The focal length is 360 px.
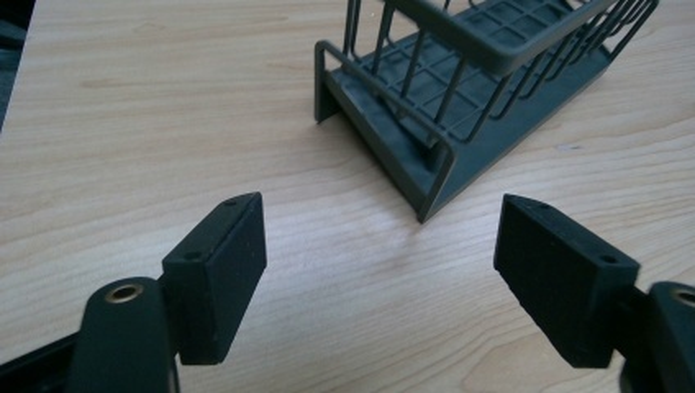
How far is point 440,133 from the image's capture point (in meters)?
0.16

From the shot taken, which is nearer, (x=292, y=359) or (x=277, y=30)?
(x=292, y=359)

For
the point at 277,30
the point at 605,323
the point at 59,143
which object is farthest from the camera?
the point at 277,30

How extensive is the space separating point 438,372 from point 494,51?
13.0 cm

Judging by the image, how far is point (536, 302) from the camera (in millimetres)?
82

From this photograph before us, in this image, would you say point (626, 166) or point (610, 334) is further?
point (626, 166)

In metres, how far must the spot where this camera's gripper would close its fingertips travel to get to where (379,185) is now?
0.10

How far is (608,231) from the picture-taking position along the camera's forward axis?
0.21 metres

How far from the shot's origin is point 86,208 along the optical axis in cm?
17.8

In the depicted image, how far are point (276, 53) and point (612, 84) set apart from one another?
27.0cm

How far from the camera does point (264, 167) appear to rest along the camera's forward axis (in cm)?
20.4

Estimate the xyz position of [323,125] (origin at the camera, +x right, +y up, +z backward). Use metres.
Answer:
(-0.014, 0.045, -0.227)

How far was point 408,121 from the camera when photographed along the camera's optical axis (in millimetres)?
191

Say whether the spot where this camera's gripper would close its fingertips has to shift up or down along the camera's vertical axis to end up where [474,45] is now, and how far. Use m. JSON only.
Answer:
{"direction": "up", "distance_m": 0.056}

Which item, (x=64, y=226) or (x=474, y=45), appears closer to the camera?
(x=474, y=45)

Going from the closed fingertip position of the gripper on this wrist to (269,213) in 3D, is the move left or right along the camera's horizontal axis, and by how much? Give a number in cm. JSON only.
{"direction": "left", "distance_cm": 5.1}

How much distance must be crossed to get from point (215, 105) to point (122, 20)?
117 millimetres

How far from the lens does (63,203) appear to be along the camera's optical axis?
17.8 cm

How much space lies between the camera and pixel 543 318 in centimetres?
8.0

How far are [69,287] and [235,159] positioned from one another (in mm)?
98

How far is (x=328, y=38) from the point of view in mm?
278

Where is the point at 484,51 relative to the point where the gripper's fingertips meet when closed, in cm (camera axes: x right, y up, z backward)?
(3.4, 5.4, -0.2)

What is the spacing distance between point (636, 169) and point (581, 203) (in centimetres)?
6.1

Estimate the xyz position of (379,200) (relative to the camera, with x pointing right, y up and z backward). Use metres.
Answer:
(0.019, -0.003, -0.201)

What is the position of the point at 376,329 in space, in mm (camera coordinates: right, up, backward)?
(14, -62, -162)

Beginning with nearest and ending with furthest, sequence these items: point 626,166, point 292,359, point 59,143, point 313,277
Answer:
point 292,359, point 313,277, point 59,143, point 626,166

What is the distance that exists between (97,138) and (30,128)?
0.124 feet
